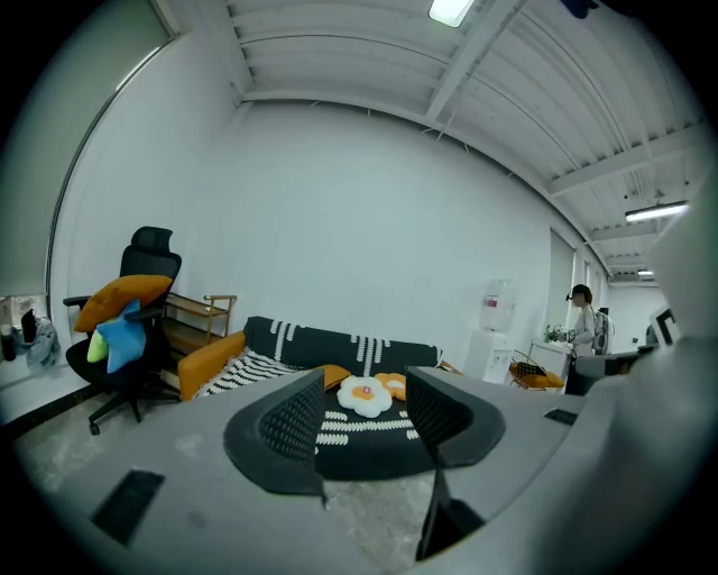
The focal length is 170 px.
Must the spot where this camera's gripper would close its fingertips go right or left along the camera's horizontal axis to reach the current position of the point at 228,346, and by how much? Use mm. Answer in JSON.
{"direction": "left", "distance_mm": 803}

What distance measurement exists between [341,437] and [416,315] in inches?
38.94

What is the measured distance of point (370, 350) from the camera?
1.183 meters

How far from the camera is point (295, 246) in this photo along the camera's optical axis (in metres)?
1.183

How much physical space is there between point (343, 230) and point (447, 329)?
3.852 ft

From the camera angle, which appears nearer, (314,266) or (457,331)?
(314,266)

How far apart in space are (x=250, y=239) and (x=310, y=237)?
1.552 feet

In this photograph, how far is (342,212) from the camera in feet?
4.003

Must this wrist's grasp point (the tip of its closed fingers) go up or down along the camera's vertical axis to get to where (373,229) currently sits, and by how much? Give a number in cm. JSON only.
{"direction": "up", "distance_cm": 49.7}

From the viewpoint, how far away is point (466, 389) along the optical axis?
59mm

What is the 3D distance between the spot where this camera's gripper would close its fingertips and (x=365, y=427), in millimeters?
804

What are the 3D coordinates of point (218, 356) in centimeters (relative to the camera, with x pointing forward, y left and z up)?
(70.8, 77.4, -37.0)

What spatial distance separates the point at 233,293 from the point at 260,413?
1.444m

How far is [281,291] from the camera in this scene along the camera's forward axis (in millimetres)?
1173

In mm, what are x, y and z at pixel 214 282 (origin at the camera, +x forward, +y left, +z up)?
(1100, 1180, 42)

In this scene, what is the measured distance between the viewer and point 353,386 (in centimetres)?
91.0

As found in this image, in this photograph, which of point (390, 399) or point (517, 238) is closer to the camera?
point (390, 399)

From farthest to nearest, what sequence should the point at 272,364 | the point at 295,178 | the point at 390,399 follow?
the point at 295,178 > the point at 272,364 > the point at 390,399

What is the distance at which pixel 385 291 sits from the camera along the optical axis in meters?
1.271

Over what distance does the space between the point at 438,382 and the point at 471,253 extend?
5.376 ft

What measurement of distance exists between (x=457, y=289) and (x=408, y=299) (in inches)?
18.10

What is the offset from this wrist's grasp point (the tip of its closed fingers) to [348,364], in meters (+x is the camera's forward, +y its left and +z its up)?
(1.026, 0.109, -0.492)

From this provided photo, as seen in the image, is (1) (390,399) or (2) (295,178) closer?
(1) (390,399)

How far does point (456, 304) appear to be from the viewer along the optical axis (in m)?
1.348

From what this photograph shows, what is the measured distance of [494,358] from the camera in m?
1.108

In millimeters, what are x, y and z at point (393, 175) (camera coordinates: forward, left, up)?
(1260, -257, 941)

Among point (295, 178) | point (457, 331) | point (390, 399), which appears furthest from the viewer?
point (457, 331)
